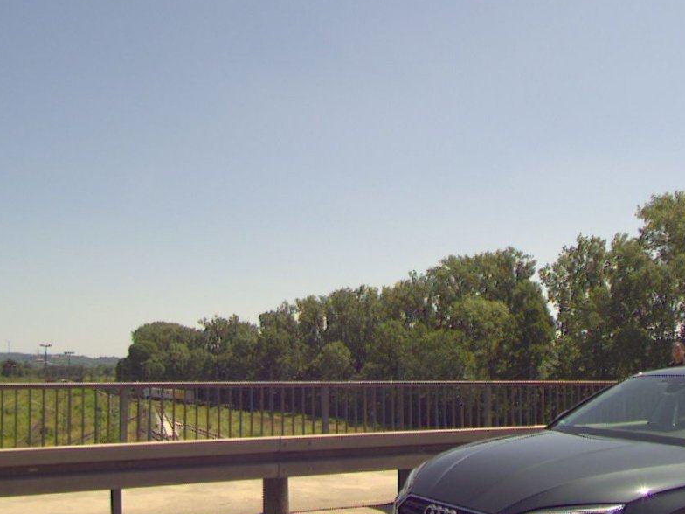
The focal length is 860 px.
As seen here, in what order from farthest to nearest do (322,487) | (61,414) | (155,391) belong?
(155,391) > (61,414) > (322,487)

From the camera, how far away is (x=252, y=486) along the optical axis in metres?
8.16

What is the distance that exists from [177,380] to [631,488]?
235 inches

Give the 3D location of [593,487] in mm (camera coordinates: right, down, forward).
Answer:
(1283, 1131, 4373)

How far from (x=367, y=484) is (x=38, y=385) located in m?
3.49

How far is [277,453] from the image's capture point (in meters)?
6.64

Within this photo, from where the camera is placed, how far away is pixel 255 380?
9836mm

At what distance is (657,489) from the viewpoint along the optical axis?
4.35 m

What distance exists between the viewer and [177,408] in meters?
9.33

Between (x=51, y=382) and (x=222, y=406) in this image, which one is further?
(x=222, y=406)

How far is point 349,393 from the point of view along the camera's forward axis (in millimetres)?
10405

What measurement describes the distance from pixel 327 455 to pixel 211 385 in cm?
302

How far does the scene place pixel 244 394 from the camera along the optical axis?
957 centimetres

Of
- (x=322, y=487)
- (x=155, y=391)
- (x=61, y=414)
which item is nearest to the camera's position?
(x=322, y=487)

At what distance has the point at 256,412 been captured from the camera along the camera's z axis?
394 inches

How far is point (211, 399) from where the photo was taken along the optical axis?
9.55m

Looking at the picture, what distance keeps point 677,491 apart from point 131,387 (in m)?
6.24

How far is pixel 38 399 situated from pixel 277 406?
279 centimetres

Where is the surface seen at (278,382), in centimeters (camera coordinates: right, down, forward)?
(-77, 143, 1012)

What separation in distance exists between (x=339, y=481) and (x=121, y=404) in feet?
8.23

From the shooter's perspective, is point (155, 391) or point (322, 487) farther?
point (155, 391)

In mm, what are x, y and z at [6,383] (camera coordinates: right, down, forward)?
(-3302, 1187, 8250)
